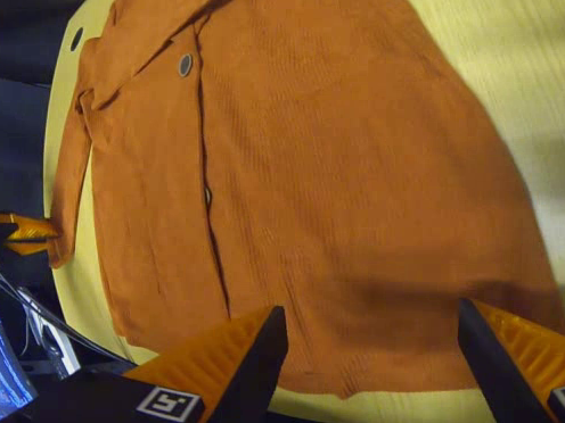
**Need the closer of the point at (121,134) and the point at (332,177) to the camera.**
point at (332,177)

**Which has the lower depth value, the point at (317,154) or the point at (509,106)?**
point at (509,106)

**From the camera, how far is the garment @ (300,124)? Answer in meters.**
0.222

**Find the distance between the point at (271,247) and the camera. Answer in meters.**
0.239

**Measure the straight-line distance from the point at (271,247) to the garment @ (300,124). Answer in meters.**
0.091

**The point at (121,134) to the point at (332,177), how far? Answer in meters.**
0.291

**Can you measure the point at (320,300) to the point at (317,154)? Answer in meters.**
0.100

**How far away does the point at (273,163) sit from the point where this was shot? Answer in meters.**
0.236

